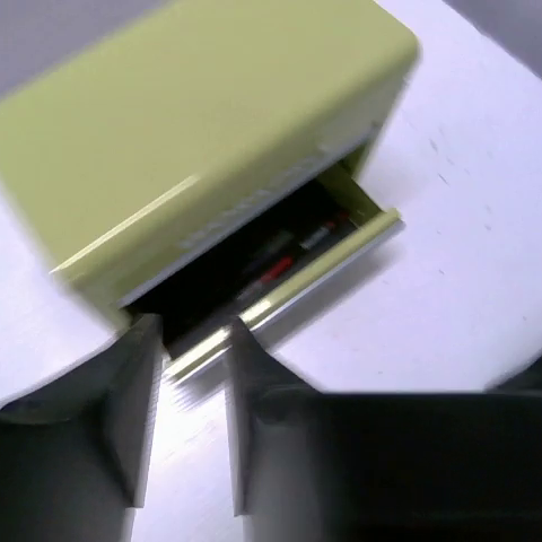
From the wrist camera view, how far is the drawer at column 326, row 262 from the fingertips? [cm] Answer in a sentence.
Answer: The drawer at column 326, row 262 sits 24.7cm from the gripper's fingertips.
